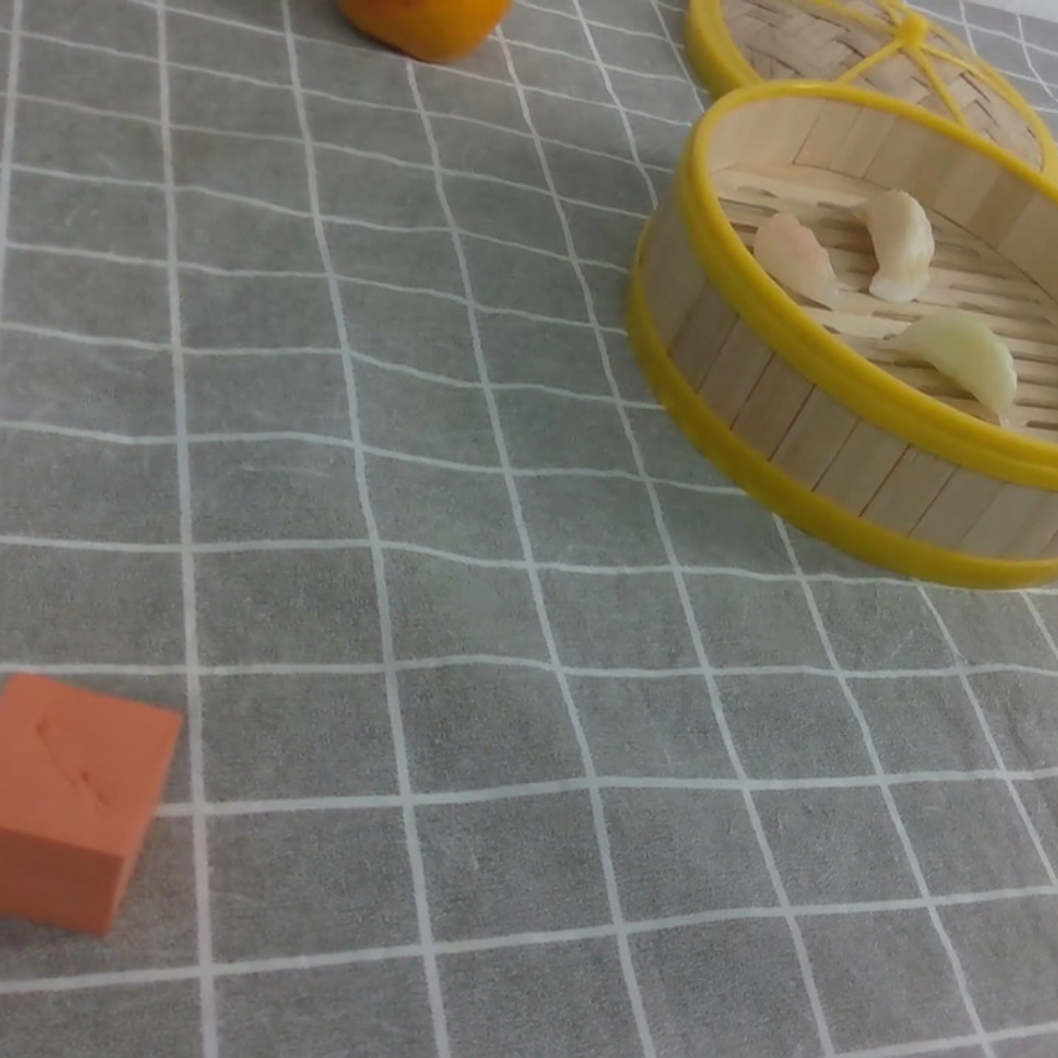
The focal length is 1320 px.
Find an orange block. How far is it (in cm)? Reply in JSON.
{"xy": [52, 803], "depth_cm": 25.7}
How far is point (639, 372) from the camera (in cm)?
48.7
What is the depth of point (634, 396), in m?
0.477
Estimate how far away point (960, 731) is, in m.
0.433
